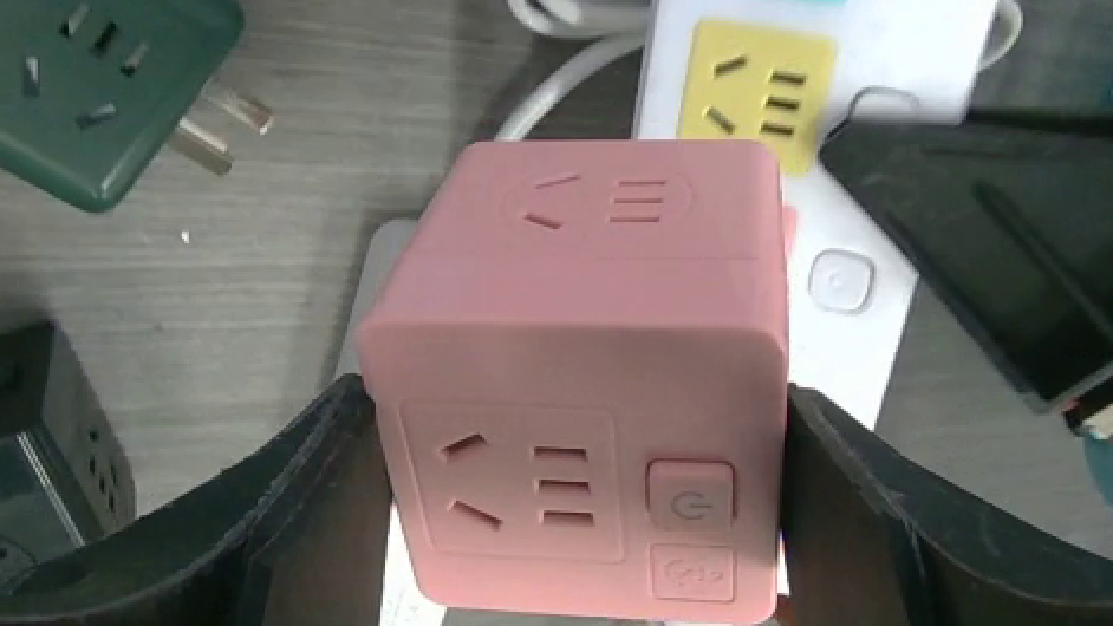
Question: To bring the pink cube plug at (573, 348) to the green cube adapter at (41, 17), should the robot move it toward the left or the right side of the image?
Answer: left

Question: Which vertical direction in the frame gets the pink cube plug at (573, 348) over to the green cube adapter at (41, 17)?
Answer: up

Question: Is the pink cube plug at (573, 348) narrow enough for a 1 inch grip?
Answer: no

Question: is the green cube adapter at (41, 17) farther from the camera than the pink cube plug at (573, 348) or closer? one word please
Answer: farther

